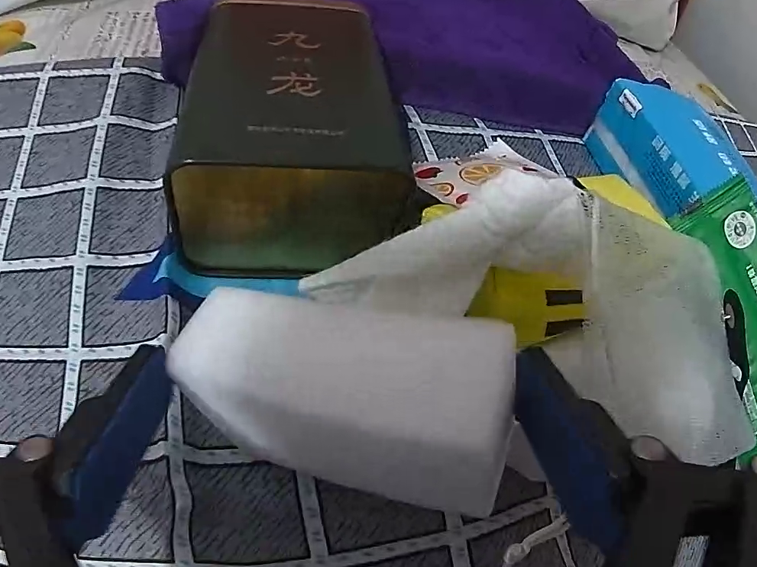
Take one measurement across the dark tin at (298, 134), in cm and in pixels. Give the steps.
True size ~ 7.9 cm
Endpoints: (170, 149), (404, 122)
Apparent size = sqrt((404 - 170)**2 + (149 - 122)**2) = 236 px
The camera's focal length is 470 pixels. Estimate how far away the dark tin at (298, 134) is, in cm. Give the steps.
Distance from the camera = focal length * true size / apparent size = 470 * 7.9 / 236 = 15.7 cm
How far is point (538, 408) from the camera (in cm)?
8.5
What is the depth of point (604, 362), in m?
0.10
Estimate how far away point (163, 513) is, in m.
0.11
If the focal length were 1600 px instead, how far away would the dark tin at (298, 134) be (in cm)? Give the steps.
Distance from the camera = focal length * true size / apparent size = 1600 * 7.9 / 236 = 53.6 cm
